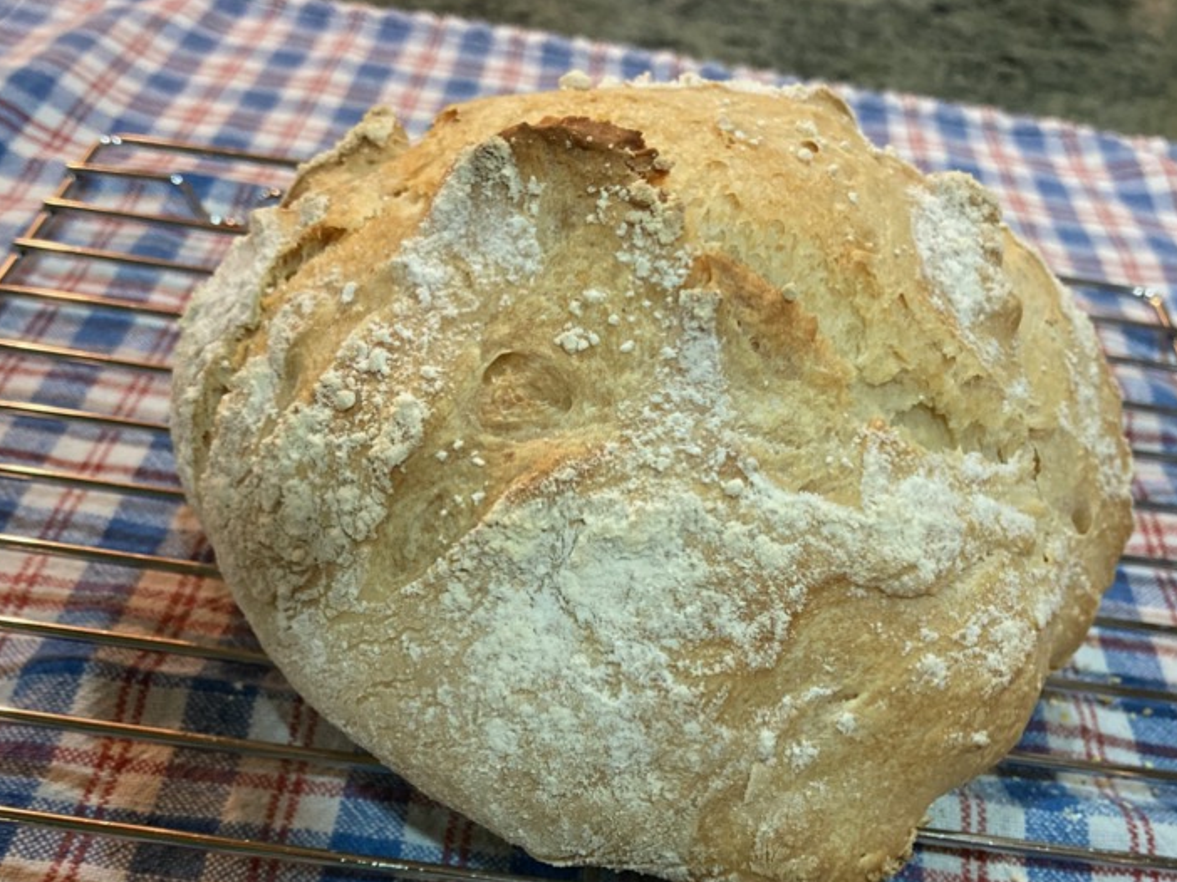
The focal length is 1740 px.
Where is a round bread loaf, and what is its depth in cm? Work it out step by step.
Location: (656, 477)
Edges: (186, 322), (1085, 617)
Size in the image = √((1085 − 186)² + (617 − 322)²) = 946 px
True size ≈ 21.0 cm
Depth = focal length × true size / size in the image = 1740 × 21.0 / 946 = 38.6 cm
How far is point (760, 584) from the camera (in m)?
0.369
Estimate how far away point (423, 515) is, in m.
0.383
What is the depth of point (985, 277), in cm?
42.3
